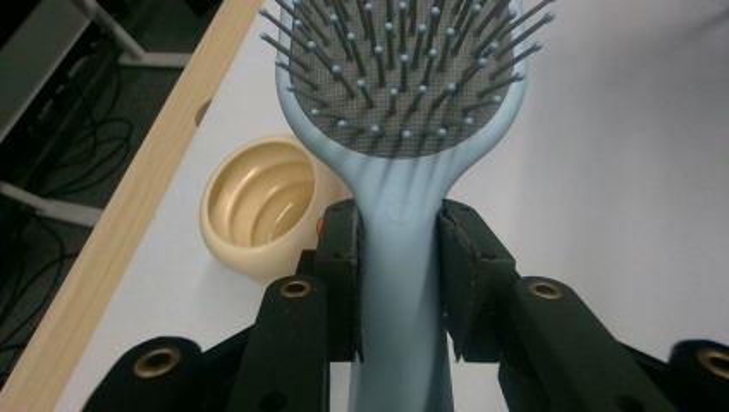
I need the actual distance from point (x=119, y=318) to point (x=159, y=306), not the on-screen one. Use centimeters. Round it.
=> Around 4 centimeters.
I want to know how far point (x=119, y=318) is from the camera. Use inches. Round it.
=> Around 14 inches.
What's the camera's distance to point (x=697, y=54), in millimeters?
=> Around 318 millimeters.
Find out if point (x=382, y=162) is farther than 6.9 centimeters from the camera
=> Yes.
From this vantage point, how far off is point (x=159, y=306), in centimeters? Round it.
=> Around 34 centimeters.
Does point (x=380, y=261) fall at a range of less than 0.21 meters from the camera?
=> Yes.
